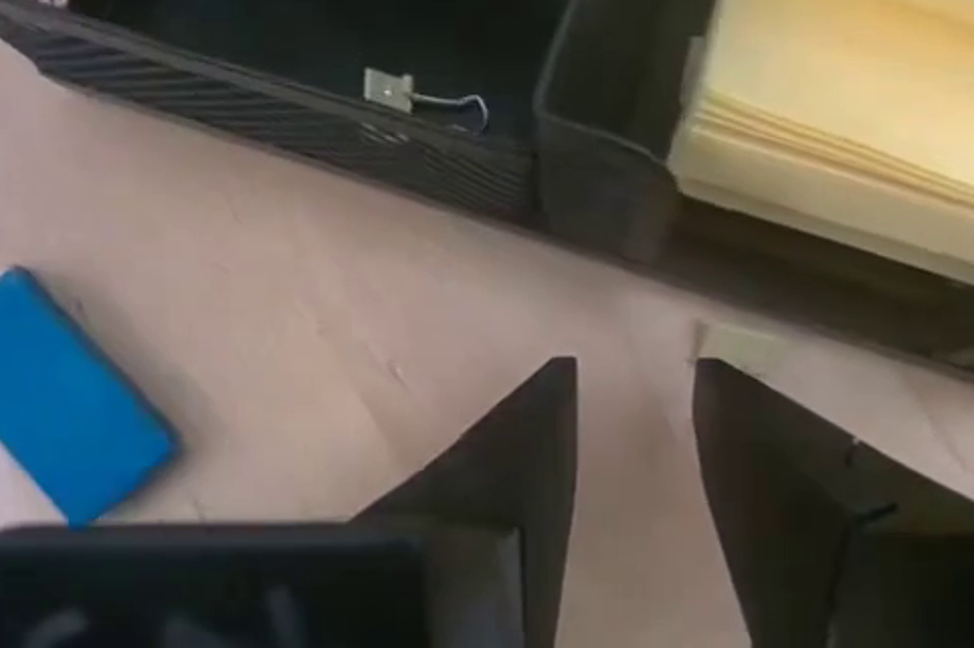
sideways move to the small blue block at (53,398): 10.4 cm to the left
